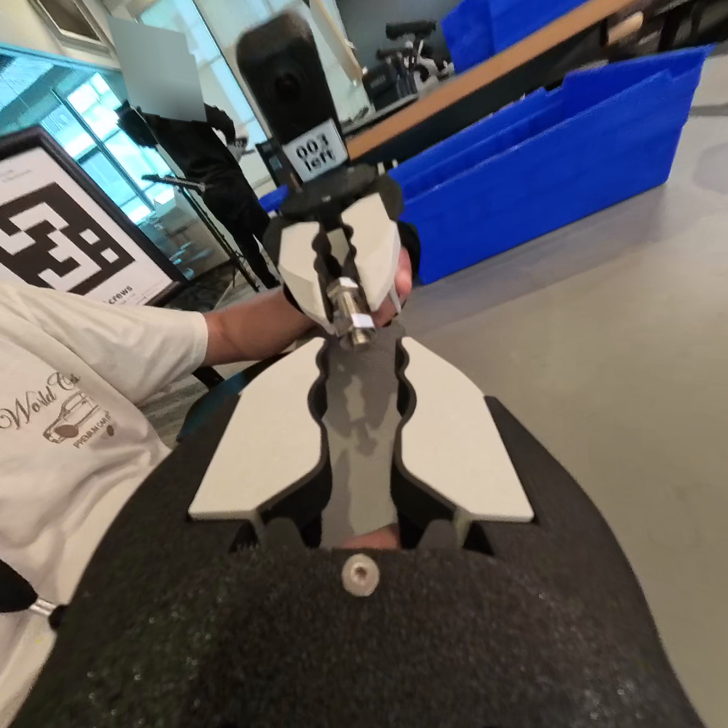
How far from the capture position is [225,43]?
12.297 ft

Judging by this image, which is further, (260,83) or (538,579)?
(260,83)

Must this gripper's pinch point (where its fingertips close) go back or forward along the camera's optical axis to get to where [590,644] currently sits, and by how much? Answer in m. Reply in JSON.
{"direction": "back", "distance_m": 0.101}

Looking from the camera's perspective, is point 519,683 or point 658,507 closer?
point 519,683

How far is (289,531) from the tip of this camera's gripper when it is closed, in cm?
9.6

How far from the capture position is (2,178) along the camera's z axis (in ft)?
1.51

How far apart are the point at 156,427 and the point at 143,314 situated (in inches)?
81.22

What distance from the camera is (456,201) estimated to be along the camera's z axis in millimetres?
311

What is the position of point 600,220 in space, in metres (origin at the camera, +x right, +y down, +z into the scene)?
(0.248, -0.151, 0.320)

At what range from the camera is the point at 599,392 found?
0.19 m

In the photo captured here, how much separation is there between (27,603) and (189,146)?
218.9 centimetres

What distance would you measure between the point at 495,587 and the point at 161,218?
5218 mm

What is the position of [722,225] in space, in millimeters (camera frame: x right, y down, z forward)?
(288, -111, 245)

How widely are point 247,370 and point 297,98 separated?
0.39 meters

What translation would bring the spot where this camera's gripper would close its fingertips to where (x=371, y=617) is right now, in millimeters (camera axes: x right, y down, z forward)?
(2, 47, -99)

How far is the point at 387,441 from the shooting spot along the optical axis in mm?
236

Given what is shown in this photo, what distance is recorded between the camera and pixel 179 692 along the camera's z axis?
0.04 m

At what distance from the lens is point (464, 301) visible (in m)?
0.32

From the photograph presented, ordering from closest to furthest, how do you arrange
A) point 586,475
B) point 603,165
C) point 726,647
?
1. point 726,647
2. point 586,475
3. point 603,165

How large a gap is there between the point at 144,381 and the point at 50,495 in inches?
6.48

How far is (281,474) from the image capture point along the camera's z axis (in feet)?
0.23

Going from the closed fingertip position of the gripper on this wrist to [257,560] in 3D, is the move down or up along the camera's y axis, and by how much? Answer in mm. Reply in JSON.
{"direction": "down", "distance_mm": 42}

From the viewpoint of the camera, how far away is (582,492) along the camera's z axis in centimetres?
6.6

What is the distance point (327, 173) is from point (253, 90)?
6.7 cm

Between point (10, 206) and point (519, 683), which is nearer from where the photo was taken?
point (519, 683)

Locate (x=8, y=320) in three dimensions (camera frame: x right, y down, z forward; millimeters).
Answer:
(-374, -45, 321)

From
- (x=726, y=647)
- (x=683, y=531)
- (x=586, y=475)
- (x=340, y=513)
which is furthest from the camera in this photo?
(x=340, y=513)
